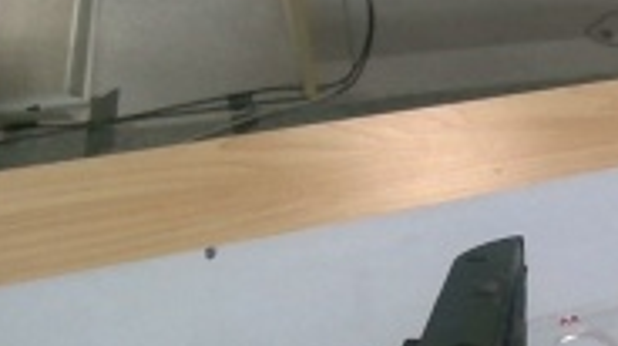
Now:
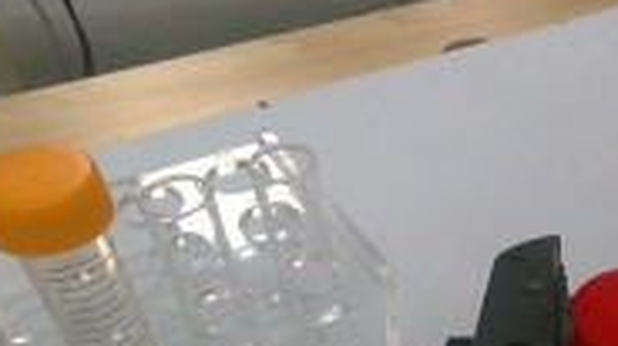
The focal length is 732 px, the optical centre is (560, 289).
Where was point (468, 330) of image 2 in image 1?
out of view
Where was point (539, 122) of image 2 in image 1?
out of view
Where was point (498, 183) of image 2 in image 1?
out of view
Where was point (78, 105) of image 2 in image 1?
[458, 131]
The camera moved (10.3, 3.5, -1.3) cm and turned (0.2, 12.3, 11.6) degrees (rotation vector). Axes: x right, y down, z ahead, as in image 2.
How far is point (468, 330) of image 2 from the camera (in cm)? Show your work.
Same point in image 1: out of view, so can't triangulate
Depth ≈ 27.8 cm
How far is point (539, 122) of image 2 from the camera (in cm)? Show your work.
Same point in image 1: out of view, so can't triangulate
Depth ≈ 38.6 cm
